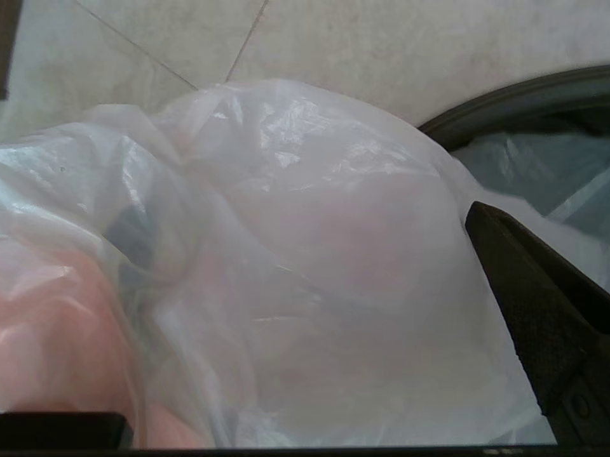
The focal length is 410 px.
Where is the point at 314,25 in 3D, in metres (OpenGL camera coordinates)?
(0.008, 0.205, -0.412)

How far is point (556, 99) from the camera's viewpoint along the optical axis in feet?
0.504

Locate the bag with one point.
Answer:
(287,222)

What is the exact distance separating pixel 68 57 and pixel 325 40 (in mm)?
359

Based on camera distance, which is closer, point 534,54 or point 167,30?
point 534,54

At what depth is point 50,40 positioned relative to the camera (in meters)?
0.530

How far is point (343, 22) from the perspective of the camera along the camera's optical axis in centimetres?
40.2

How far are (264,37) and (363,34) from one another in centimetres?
10.6

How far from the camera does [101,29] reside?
498 millimetres

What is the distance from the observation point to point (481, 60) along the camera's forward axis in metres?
0.377

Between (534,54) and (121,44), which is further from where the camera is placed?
(121,44)

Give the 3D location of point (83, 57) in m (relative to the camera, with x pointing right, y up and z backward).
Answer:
(-0.292, 0.226, -0.520)

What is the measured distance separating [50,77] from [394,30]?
1.533 feet

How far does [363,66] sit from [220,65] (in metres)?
0.162

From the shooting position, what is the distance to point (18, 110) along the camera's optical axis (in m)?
0.579

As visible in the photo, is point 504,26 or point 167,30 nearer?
point 504,26

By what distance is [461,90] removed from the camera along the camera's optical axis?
392mm

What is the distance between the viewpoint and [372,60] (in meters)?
0.407
